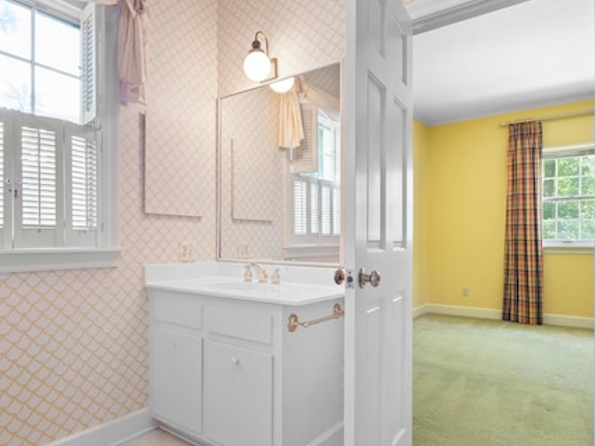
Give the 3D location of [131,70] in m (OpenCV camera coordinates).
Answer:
(-0.84, -0.76, 2.04)

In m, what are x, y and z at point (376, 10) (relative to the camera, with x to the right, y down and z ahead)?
(0.28, -0.76, 1.55)

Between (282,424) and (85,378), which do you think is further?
(85,378)

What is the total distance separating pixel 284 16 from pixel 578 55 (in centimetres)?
300

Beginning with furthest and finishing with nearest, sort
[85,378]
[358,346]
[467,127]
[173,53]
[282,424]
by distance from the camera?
1. [467,127]
2. [173,53]
3. [85,378]
4. [282,424]
5. [358,346]

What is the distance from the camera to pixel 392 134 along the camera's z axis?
170 cm

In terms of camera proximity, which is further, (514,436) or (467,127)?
(467,127)

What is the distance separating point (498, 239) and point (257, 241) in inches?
159

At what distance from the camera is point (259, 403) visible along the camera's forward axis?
1.71 metres

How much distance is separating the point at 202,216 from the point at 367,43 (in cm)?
153

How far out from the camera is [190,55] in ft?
8.28

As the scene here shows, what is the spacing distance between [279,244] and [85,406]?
1.32 meters

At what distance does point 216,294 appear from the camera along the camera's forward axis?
6.13ft

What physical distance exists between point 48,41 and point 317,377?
2.07m

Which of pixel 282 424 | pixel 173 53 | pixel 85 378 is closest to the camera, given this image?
pixel 282 424

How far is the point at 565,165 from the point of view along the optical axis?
17.2ft

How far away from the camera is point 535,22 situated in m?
3.34

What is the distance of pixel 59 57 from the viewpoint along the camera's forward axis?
2.01 m

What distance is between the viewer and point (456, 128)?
18.9 feet

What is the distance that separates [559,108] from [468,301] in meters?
2.59

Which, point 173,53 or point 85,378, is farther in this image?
point 173,53

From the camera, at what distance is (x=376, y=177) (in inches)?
60.1

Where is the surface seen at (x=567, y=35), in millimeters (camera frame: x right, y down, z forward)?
(2167, -1501, 3546)
